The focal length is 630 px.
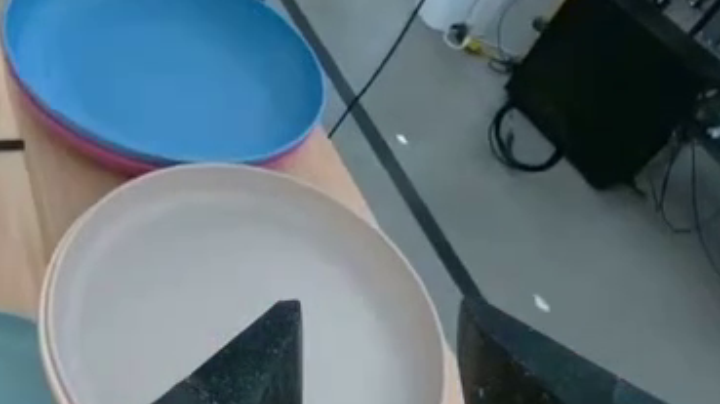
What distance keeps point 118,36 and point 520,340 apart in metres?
0.382

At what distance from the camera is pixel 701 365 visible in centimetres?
227.6

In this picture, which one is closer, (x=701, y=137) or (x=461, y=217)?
(x=461, y=217)

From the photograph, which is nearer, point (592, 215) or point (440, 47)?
point (592, 215)

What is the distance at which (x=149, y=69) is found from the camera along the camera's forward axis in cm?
40.1

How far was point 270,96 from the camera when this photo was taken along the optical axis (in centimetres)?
43.0

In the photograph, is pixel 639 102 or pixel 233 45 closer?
pixel 233 45

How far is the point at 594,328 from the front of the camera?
217.4 cm

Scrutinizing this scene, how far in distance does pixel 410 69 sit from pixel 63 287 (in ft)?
8.946

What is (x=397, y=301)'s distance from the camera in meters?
0.352

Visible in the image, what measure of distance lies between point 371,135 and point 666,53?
121.3 centimetres

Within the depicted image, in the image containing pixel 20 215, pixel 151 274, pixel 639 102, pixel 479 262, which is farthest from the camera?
pixel 639 102

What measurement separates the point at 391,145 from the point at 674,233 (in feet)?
4.517

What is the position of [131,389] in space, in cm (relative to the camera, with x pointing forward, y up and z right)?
(26.3, -8.0, -9.8)

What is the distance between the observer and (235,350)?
83mm

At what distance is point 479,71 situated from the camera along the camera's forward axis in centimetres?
315.7

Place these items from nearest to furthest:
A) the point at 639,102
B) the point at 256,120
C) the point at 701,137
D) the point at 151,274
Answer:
1. the point at 151,274
2. the point at 256,120
3. the point at 639,102
4. the point at 701,137

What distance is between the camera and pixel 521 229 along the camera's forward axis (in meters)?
2.397

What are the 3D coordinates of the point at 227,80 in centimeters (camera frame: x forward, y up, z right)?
(42.5, 8.2, -9.1)

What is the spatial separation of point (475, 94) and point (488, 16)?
610mm

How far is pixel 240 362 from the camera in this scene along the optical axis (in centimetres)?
7.9

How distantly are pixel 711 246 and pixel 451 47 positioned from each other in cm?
151.9

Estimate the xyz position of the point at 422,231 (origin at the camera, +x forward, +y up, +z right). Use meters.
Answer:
(2.160, -0.100, 0.208)
